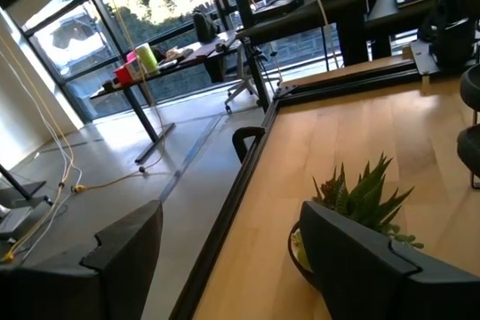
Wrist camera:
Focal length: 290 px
**How far the fingers are from the small potted plant? No need to be exact. Spell it out.**
Two hundred thirty-four millimetres.

